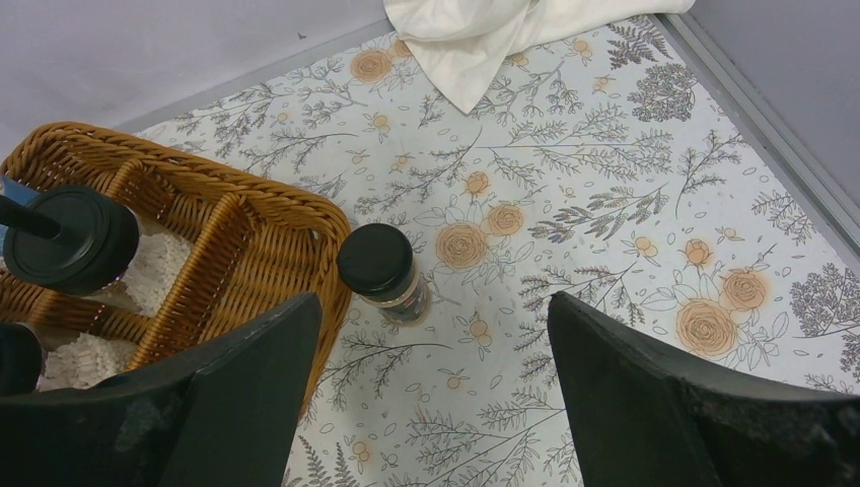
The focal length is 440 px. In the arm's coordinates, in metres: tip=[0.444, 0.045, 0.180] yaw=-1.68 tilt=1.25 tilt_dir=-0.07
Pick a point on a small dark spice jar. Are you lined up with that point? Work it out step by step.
Small dark spice jar: pixel (380, 274)
Spot straight below the gripper: (463, 364)
Error right in the image ≈ -0.037 m
Error up in the image ≈ 0.034 m
Image right, in the arm's axes = (cos(yaw), sin(yaw)) = (cos(-1.68), sin(-1.68)) = (-0.109, -0.994)
Image up, in the arm's axes = (-sin(yaw), cos(yaw)) = (0.994, -0.109)
Move = error right × image right + error up × image up = -0.037 × (-0.109, -0.994) + 0.034 × (0.994, -0.109) = (0.038, 0.033) m
Goal = tip + move = (0.444, 0.045) + (0.038, 0.033) = (0.482, 0.078) m
Length of the move = √(0.038² + 0.033²) = 0.050 m
Lined up (within 0.02 m)? 0.050 ≥ 0.02, so no
